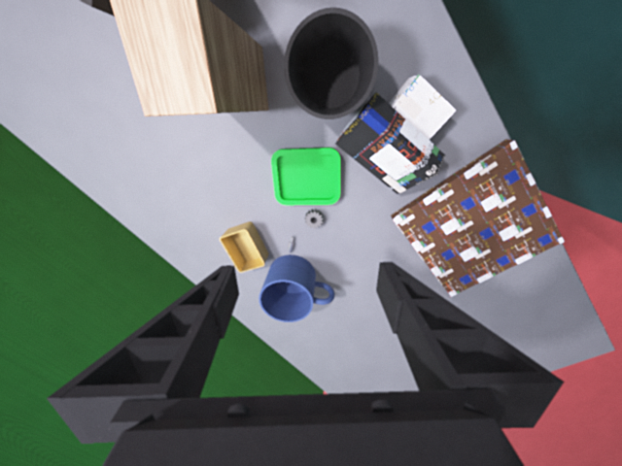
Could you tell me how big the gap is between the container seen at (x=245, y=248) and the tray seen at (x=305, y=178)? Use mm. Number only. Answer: 68
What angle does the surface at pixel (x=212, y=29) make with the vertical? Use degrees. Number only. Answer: 0
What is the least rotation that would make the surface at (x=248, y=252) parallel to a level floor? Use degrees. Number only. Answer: 0
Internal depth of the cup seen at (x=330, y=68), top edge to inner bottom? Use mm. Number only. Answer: 84
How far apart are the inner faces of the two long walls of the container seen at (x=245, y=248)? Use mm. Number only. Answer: 49
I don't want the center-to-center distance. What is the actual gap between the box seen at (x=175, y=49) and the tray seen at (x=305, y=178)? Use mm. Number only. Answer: 53
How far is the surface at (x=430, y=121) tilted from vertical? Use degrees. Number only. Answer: 90
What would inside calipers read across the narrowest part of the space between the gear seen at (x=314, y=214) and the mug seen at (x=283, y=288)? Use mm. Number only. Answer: 68
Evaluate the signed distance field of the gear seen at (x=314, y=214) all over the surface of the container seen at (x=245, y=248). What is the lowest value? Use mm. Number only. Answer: 90
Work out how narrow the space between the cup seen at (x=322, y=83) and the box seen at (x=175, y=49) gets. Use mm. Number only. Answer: 40
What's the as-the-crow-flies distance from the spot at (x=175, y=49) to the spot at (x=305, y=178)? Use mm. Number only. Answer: 231
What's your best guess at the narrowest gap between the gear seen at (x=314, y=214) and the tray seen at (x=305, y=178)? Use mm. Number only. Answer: 13
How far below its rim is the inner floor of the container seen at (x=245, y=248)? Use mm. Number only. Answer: 32
